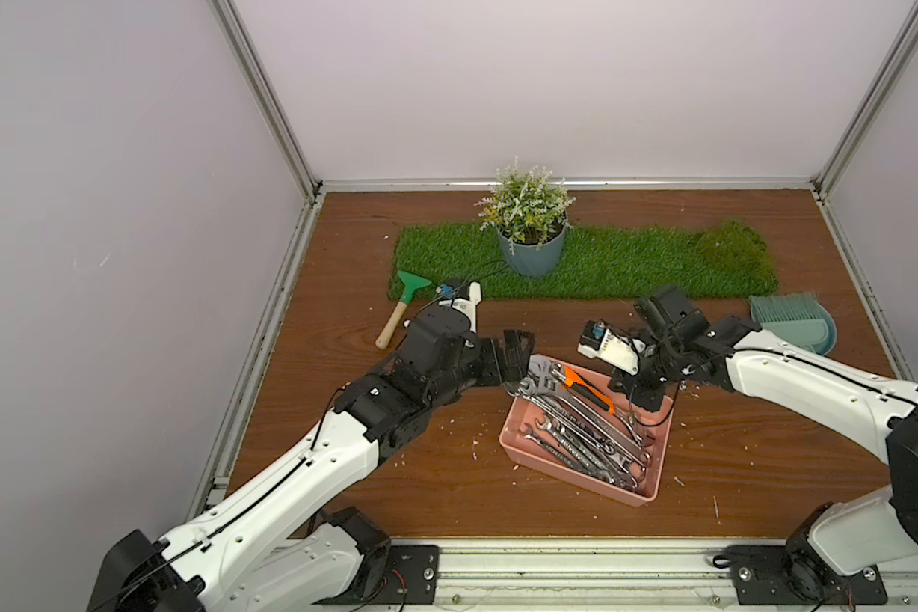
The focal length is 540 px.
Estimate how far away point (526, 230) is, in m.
0.980
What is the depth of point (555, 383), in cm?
84.8
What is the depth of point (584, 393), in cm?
85.1
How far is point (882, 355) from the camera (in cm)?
96.5
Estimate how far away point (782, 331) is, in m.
0.978
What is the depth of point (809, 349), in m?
0.946
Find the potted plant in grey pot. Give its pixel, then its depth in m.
(528, 206), 0.947 m
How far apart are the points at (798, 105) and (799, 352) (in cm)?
70.3
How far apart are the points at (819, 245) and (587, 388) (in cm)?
61.4
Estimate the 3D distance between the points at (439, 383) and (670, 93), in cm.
73.9
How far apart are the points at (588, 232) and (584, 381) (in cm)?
35.8
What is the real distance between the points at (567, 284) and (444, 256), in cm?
25.4
